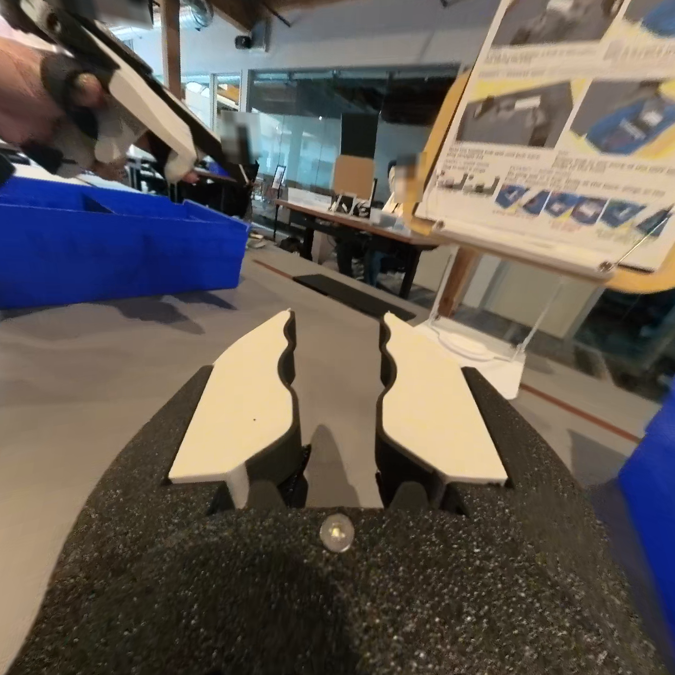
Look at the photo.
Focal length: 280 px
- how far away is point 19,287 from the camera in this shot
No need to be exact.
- ~28cm
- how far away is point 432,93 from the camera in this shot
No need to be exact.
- ~342cm
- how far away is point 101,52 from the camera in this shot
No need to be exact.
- ~16cm
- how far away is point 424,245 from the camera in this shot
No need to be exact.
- ~192cm
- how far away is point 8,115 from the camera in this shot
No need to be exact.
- ~19cm
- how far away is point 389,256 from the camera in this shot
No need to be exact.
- ~250cm
